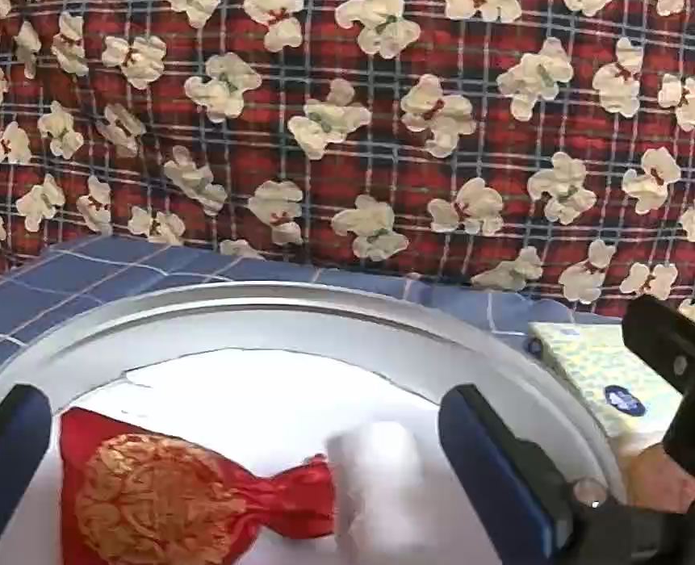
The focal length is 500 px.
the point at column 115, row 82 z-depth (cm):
44.7
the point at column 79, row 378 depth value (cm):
23.5
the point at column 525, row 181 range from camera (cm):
45.5
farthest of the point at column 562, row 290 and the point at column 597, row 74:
point at column 562, row 290
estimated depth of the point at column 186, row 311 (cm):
28.8
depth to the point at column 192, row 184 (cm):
50.3
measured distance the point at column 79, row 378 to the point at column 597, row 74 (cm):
49.3
